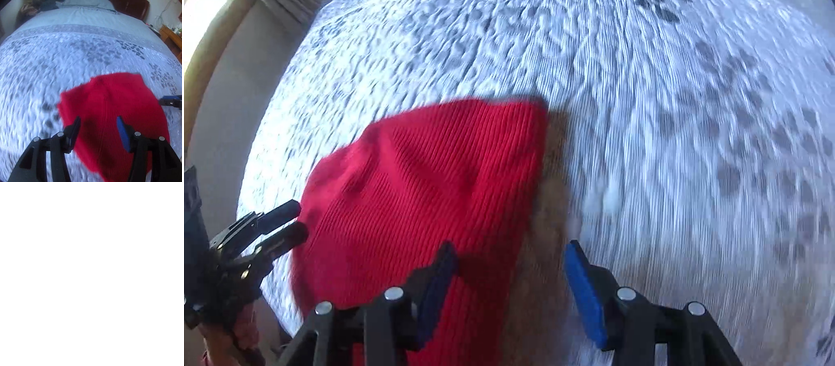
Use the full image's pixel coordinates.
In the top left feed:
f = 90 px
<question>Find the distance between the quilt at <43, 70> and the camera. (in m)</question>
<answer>0.221 meters</answer>
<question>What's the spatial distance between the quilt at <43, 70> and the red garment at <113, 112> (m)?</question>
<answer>0.221 meters</answer>
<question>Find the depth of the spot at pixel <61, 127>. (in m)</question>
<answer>0.153 meters</answer>
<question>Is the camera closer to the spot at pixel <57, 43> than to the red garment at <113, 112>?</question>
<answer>no</answer>
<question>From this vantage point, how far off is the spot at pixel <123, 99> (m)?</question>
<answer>0.179 meters</answer>
